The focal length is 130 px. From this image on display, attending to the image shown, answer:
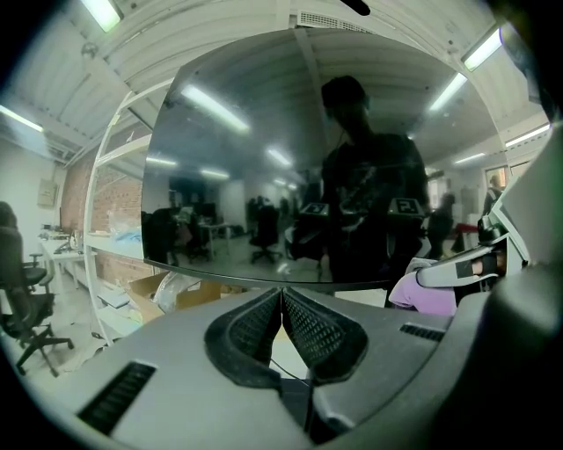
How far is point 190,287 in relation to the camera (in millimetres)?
436

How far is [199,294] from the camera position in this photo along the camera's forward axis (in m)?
0.476

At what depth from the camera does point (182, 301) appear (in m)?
0.366

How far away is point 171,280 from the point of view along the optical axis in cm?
38.3

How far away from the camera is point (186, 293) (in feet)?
1.322

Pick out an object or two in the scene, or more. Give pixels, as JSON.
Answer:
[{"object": "cloth", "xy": [420, 291]}, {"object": "screen", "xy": [264, 158]}]

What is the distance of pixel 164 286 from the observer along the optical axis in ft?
1.124
